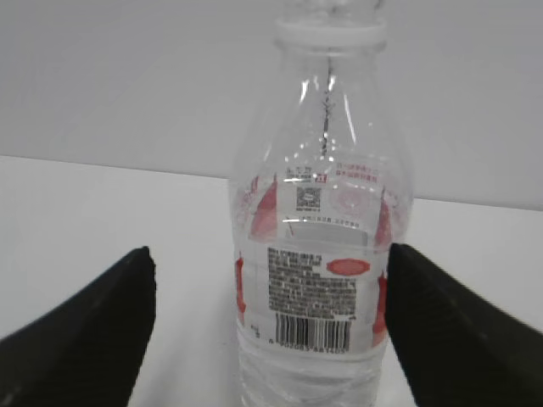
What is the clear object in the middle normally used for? It is normally used to hold a drink, such as water.
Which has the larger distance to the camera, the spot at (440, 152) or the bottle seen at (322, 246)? The spot at (440, 152).
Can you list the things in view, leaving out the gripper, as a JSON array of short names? ["clear plastic bottle", "red and white label", "barcode", "QR code"]
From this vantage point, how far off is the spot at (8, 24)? About 42.1 centimeters.
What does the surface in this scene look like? Plain and pale grey or white
